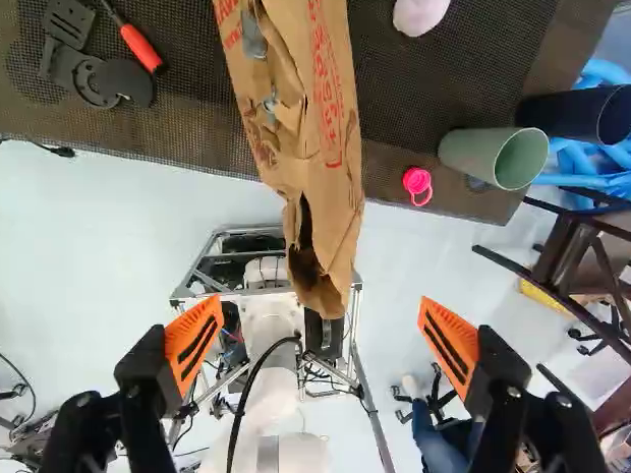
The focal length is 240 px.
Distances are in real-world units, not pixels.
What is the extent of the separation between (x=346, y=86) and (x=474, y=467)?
453 mm

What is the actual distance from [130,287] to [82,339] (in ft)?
1.583

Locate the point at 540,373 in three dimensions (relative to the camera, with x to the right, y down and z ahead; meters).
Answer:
(2.157, 1.313, 2.146)

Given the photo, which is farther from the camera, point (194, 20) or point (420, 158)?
point (420, 158)

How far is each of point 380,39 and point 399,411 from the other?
2582 millimetres

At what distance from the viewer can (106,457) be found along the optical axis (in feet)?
0.308

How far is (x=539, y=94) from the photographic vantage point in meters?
0.487

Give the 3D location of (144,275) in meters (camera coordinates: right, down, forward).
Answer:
(-0.865, 0.198, 1.234)

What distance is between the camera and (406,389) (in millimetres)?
1850

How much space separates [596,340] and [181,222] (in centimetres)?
347.5

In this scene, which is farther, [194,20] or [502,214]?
[502,214]

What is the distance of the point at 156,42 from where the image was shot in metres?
0.384

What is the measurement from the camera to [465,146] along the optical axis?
0.426m

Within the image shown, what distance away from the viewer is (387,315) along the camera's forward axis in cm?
157.4

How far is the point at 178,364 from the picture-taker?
120 millimetres

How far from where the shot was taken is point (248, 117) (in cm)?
39.1

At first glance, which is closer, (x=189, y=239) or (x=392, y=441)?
(x=189, y=239)
